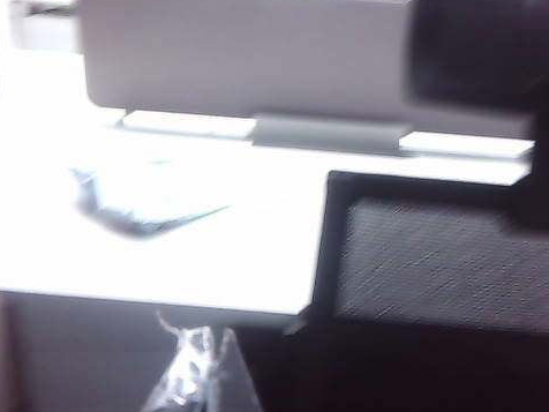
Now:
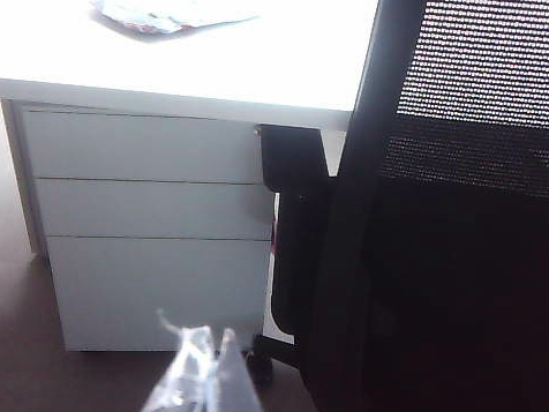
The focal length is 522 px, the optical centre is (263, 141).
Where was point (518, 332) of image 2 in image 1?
out of view
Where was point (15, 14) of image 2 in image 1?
[19, 212]
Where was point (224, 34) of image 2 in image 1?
[198, 227]
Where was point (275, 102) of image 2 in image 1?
[239, 306]
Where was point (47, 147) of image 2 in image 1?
[36, 318]
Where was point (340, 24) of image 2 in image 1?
[298, 211]
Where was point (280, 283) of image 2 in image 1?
out of view
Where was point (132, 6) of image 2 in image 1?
[121, 208]
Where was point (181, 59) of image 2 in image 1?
[162, 259]
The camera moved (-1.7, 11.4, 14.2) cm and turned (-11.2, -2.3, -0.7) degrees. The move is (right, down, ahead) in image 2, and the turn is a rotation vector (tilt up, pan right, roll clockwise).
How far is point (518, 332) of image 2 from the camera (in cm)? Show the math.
Match in image 1: out of view, so can't triangulate
Depth ~ 54.6 cm
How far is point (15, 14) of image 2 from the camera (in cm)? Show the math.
Match in image 1: (19, 212)
Lens distortion: small
Without the rotation = (19, 212) rotated by (11.2, 2.3, 0.7) degrees = (45, 106)
Parallax in y = 106 - 14 = 92 px
Pixels from centre = 106 - 141 = -35 px
Depth = (focal length * move down - pixels from centre * move ahead) / parallax = (522 * 11.4 - (-35) * 14.2) / 92 = (5950.8 - (-497)) / 92 = 6447.8 / 92 = 70.1 cm
